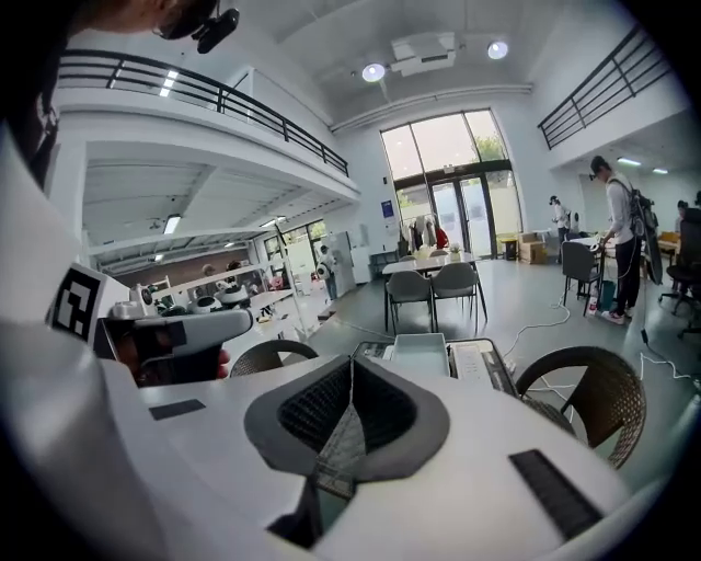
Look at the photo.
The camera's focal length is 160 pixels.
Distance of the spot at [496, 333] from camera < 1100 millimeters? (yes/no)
no
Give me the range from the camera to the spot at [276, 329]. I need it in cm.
approximately 183.4 centimeters
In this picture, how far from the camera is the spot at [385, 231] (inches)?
approximately 183.1 inches
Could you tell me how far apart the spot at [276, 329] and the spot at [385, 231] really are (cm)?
approximately 385.2 centimeters
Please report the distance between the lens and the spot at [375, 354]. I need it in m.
approximately 0.703 meters
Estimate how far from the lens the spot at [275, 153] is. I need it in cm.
approximately 189.8 centimeters
